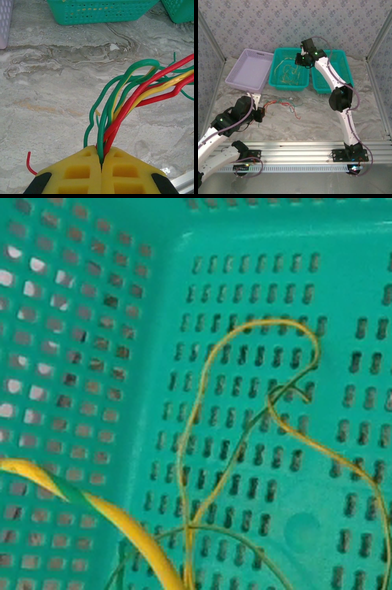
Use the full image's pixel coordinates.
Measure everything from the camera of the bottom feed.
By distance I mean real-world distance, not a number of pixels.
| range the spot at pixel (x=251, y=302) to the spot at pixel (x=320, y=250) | 3.9cm |
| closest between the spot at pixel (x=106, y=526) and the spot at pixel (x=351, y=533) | the spot at pixel (x=351, y=533) |
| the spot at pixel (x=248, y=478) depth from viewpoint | 27.5cm |
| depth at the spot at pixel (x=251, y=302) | 29.8cm |
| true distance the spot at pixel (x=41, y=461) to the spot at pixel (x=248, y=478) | 9.2cm |
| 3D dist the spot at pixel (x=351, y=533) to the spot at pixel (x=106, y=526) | 11.9cm |
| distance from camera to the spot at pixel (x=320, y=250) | 28.6cm |
